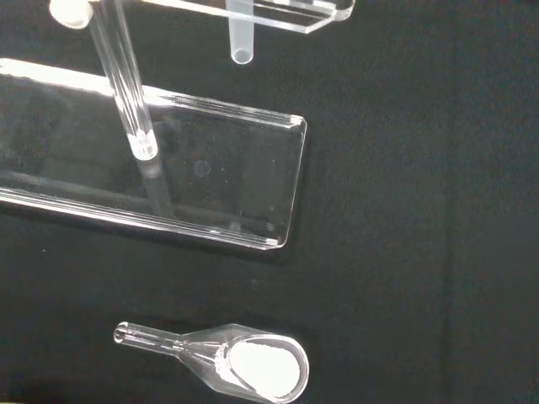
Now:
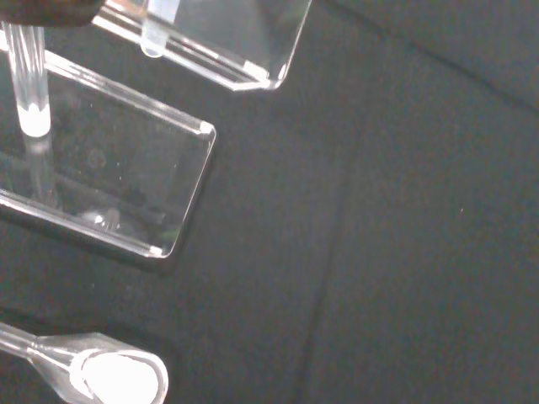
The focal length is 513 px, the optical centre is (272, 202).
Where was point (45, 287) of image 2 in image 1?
[179, 291]
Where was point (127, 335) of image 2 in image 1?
[261, 325]
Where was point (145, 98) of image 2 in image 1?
[234, 107]
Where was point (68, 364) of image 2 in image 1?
[212, 355]
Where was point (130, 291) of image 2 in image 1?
[256, 284]
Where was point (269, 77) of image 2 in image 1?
[337, 8]
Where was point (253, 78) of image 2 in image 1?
[323, 15]
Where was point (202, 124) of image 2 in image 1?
[292, 117]
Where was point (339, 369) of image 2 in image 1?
[485, 334]
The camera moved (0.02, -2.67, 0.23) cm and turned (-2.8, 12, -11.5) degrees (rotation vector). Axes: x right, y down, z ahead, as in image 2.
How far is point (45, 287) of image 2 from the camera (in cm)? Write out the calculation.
Match in image 1: (179, 291)
Lens distortion: small
Corrected for the turn = (179, 291) rotated by (2.8, -12, 11.5) degrees = (49, 238)
Disparity in y = 238 - 287 = -49 px
Pixels from centre = 238 - 202 = 36 px
Depth = (focal length · move down - pixels from centre · move ahead) / disparity = (513 · (-2.67) - 36 · 0.23) / (-49) = (-1369.71 - 8.28) / (-49) = -1377.99 / (-49) = 28.1 cm
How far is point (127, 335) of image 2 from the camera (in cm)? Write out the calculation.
Match in image 1: (261, 325)
Lens distortion: small
Corrected for the turn = (261, 325) rotated by (2.8, -12, 11.5) degrees = (130, 287)
Disparity in y = 287 - 335 = -48 px
Pixels from centre = 287 - 202 = 85 px
Depth = (focal length · move down - pixels from centre · move ahead) / disparity = (513 · (-2.67) - 85 · 0.23) / (-48) = (-1369.71 - 19.55) / (-48) = -1389.26 / (-48) = 28.9 cm
